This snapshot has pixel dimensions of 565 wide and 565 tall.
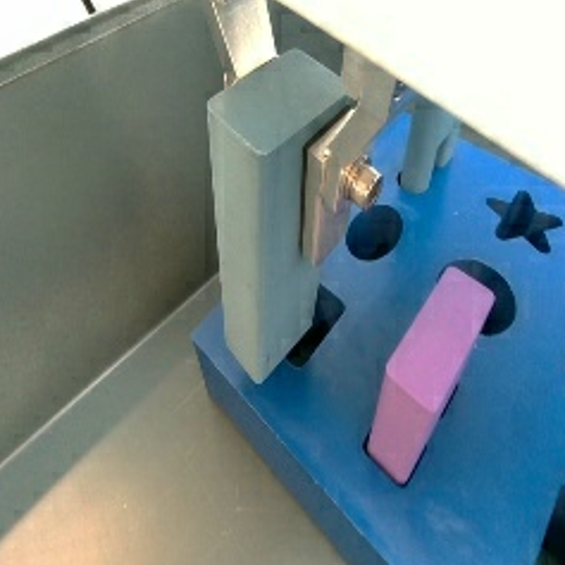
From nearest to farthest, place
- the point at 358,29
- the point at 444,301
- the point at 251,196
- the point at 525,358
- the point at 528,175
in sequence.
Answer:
the point at 358,29 < the point at 251,196 < the point at 444,301 < the point at 525,358 < the point at 528,175

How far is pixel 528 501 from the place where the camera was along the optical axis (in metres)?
0.159

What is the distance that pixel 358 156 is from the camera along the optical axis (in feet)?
0.365

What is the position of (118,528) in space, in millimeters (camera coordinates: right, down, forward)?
(-93, 104, 206)

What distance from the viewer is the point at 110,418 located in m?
0.239

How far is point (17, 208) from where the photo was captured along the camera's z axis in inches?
7.89

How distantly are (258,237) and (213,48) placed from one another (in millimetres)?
177

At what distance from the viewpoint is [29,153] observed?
0.651ft

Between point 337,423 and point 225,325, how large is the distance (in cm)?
6.5

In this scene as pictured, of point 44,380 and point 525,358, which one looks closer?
point 525,358

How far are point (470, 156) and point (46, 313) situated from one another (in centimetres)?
30.4

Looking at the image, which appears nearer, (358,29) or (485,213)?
(358,29)

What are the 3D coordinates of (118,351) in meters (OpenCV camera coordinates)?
(-0.116, 0.037, 0.259)

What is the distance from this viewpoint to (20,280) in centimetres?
21.0

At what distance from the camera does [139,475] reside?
22.0cm

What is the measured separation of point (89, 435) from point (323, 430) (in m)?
0.155

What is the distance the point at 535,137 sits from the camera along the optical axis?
0.194 feet

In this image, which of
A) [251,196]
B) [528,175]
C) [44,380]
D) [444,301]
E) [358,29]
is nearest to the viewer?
[358,29]

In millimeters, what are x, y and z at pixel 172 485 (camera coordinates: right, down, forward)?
(-65, 90, 217)

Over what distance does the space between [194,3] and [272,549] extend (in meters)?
0.251

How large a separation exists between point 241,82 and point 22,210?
0.520ft

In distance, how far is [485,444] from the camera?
6.77 inches
